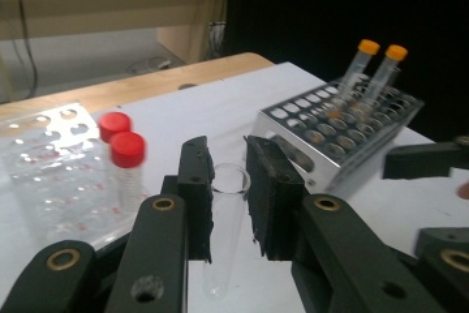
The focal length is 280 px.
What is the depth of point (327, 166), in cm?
26.8
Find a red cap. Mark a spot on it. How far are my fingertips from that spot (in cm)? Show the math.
Where the fingertips would meet: at (223, 172), depth ≈ 11.2 cm
Red cap: at (128, 145), depth ≈ 16.0 cm
Forward = object depth − fingertip depth = 16.0 − 11.2 = 4.8 cm
Right of the fingertips ≈ -4.9 cm
Down from the fingertips ≈ -1.2 cm
Total distance = √(forward² + right² + down²) = √(4.8² + (-4.9)² + (-1.2)²) = 7.0 cm
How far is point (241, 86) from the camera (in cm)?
49.8
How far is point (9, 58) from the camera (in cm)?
170.1
